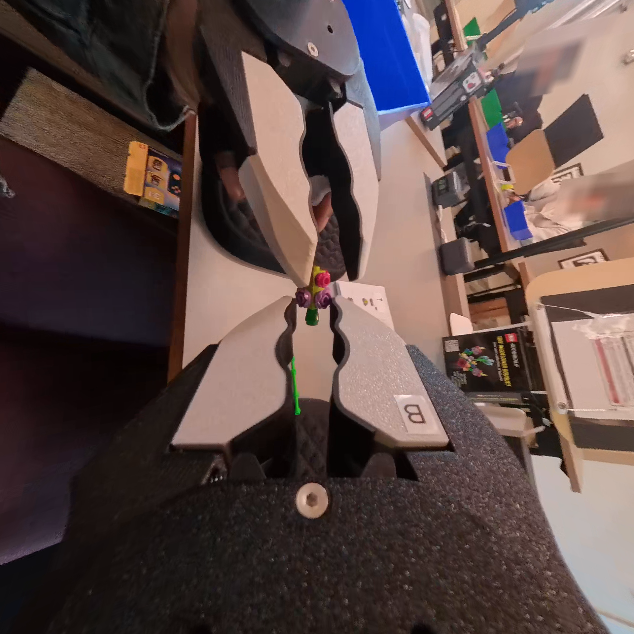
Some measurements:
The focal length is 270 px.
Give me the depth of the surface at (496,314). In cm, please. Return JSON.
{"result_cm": 251.6}
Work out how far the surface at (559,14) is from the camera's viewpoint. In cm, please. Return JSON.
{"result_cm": 385.1}
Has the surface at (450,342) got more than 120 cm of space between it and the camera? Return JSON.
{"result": false}
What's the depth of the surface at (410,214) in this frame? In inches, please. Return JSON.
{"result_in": 22.5}
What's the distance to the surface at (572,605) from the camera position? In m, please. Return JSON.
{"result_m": 0.042}
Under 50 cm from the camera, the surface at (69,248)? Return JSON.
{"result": true}
